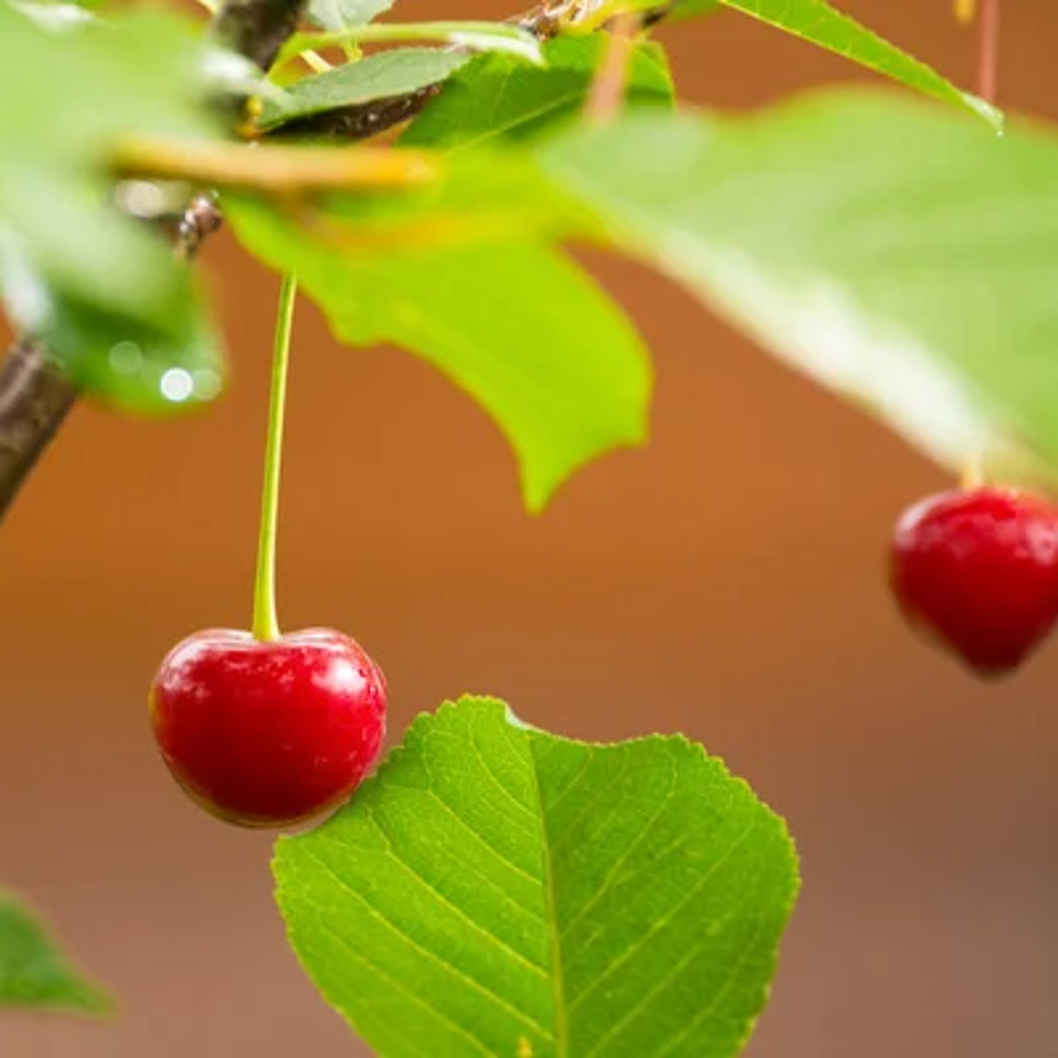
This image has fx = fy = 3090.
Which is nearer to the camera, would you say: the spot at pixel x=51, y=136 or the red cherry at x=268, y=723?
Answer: The spot at pixel x=51, y=136.
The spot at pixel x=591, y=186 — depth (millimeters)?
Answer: About 183 mm.
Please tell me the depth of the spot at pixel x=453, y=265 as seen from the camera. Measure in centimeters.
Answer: About 19.0 cm.
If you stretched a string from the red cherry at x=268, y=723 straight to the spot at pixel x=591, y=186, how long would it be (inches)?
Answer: About 4.7 in.
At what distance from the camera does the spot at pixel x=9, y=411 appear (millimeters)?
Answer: About 246 mm.
